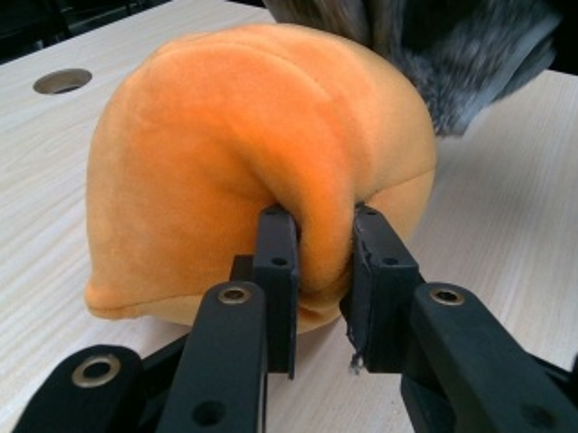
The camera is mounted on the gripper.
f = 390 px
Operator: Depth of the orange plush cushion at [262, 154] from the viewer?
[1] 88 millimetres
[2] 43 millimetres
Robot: 1
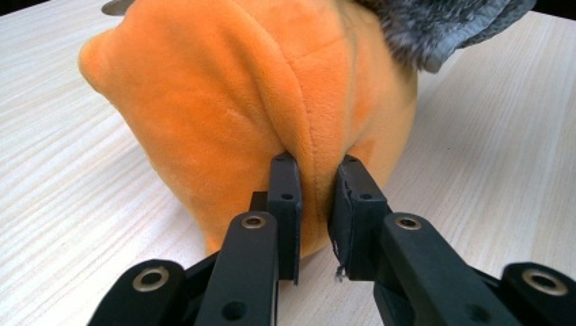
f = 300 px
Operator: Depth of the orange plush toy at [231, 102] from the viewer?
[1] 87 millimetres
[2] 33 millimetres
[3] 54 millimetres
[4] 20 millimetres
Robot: 1
